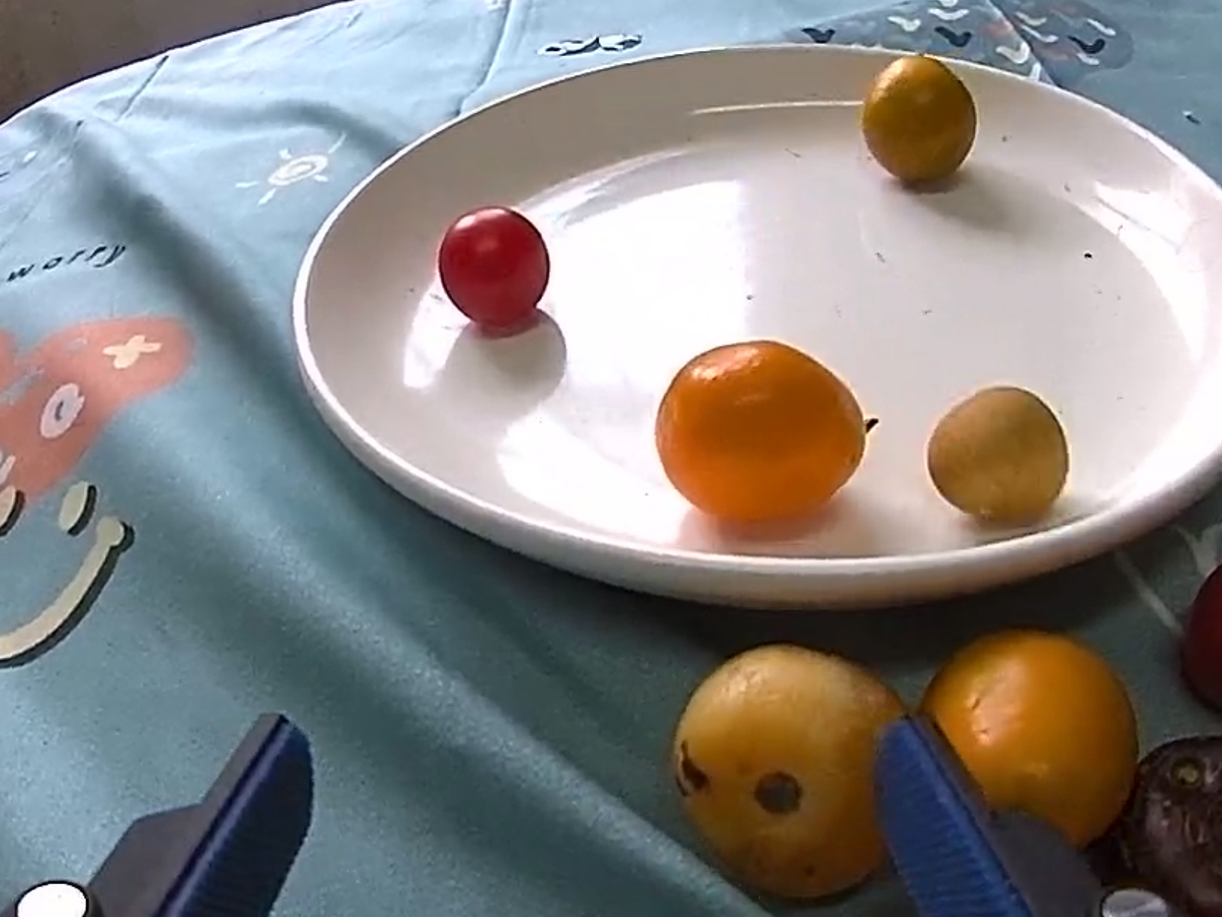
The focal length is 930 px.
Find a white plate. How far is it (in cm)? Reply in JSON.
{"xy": [703, 194], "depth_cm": 28.5}
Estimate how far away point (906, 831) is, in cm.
10.1
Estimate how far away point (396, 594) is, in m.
0.181
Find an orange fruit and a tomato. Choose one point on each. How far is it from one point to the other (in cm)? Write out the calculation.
Orange fruit: at (760, 432), depth ≈ 16.3 cm
Tomato: at (494, 256), depth ≈ 23.2 cm
Offset in the image plane ≈ 7.3 cm
Depth offset = 23.2 - 16.3 = 6.9 cm
Straight-line distance = √(offset in the image plane² + depth offset²) = √(7.3² + 6.9²) = 10.0 cm
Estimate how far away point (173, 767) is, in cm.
16.1
